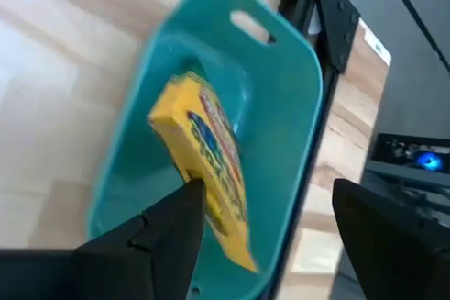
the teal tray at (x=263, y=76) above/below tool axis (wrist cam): 24 millimeters up.
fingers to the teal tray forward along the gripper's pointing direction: 108 millimeters.
